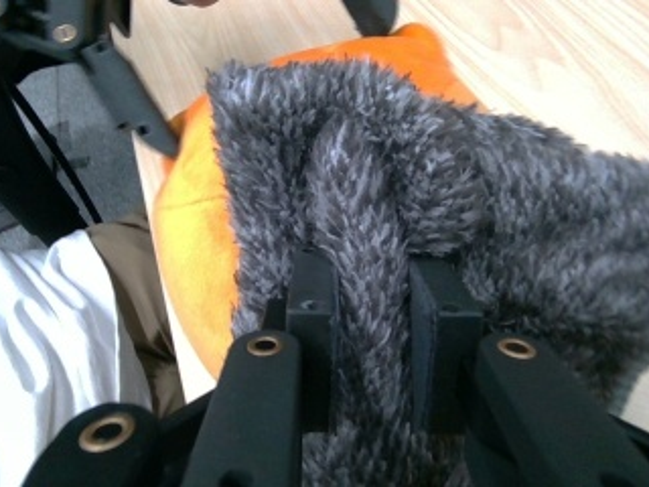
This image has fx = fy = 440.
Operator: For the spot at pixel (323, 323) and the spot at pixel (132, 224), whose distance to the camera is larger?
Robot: The spot at pixel (132, 224)
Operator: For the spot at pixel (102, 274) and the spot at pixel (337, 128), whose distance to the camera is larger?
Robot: The spot at pixel (102, 274)
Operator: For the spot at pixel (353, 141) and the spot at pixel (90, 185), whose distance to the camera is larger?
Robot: The spot at pixel (90, 185)
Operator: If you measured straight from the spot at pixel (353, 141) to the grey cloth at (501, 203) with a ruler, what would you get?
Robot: 1.3 in
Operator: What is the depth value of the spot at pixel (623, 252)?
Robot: 3.5 in
